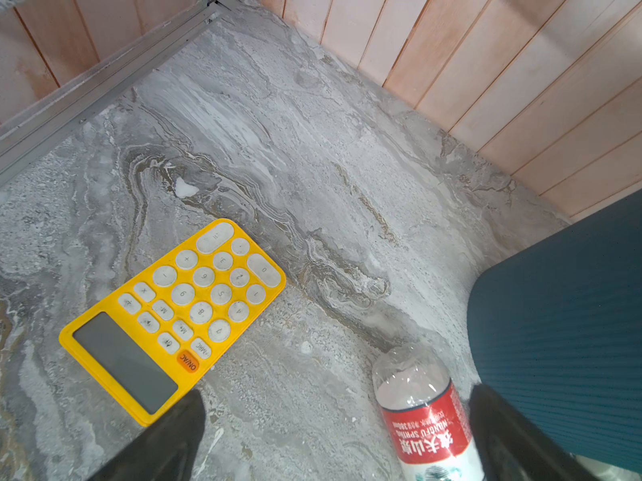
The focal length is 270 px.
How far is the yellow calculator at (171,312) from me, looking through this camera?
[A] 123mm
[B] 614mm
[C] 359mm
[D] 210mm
[D]
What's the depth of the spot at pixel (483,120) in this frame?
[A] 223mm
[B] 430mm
[B]
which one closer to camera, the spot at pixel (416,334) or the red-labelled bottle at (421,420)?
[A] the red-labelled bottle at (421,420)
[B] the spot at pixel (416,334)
[A]
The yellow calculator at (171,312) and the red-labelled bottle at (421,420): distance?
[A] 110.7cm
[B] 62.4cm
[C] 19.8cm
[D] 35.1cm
[C]
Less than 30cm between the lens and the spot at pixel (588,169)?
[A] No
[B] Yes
[A]
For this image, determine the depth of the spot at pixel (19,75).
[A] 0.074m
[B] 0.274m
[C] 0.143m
[B]
